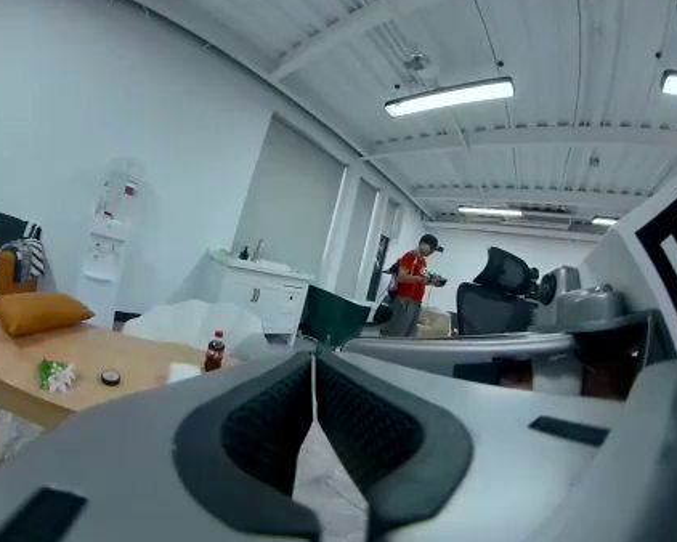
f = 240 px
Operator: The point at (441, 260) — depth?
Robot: Close to 5.008 m.
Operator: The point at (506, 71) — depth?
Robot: Close to 1.467 m.
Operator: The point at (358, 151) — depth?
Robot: Close to 3.473 m.
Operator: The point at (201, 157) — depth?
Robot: Close to 1.833 m.
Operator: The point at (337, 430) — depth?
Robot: Close to 0.094 m.
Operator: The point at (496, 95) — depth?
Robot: Close to 1.426 m.
